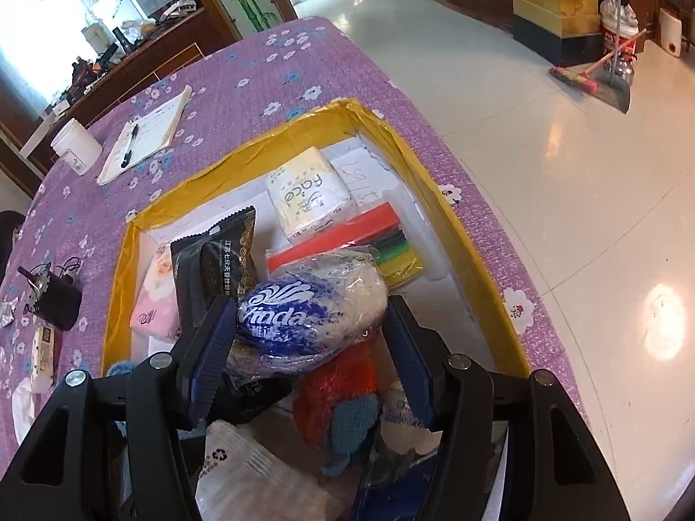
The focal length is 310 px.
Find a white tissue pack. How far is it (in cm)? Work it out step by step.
Location: (307, 192)
Endpoints: (275, 210), (340, 178)
Size in pixels = √((340 − 275)² + (210 − 178)²) = 72 px
True size ≈ 4.8 cm
Distance = focal length × true size / size in pixels = 310 × 4.8 / 72 = 20.7 cm
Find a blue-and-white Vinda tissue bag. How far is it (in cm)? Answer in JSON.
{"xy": [312, 312], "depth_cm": 10.7}
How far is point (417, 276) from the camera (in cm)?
15.7
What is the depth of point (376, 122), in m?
0.185
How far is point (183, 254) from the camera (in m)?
0.190
